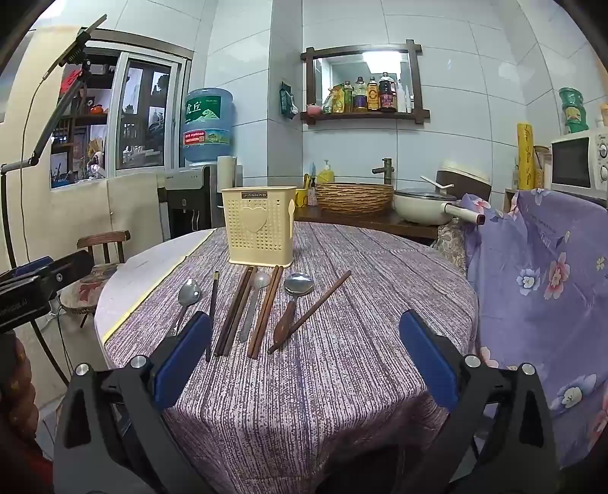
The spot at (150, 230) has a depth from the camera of 101.9 cm.
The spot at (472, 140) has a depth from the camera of 96.6 cm.
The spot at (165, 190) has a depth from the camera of 105.5 cm.
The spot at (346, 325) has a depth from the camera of 27.5 cm.
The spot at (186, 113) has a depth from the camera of 92.2 cm.
